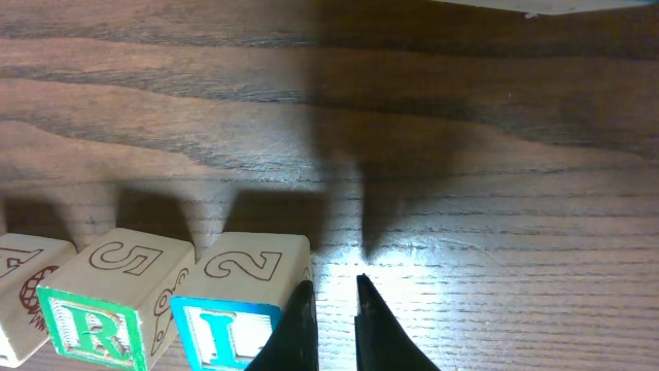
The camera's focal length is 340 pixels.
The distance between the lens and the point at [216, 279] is 0.088 metres.
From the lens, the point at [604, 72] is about 0.074 metres away.
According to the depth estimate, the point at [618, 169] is 0.082 metres from the camera.
